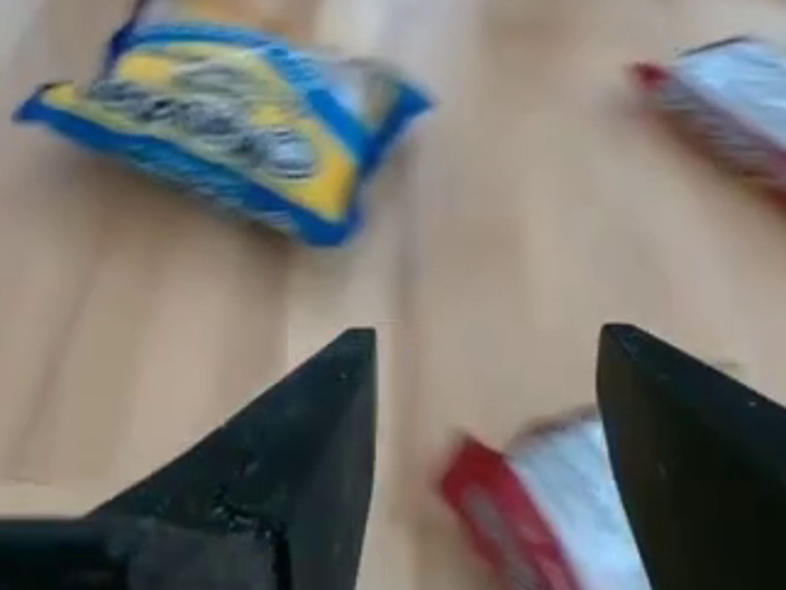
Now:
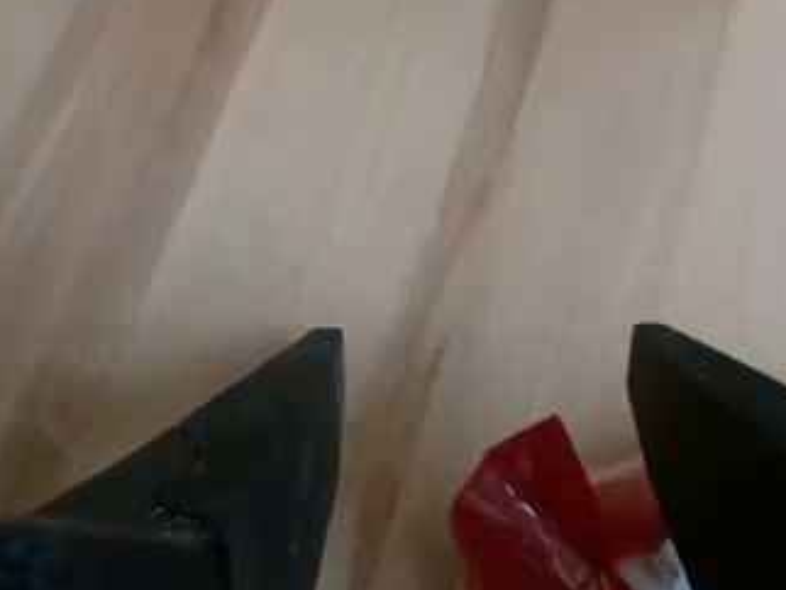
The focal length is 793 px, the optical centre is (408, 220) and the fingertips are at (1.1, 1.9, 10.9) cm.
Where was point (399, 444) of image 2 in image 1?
[404, 461]
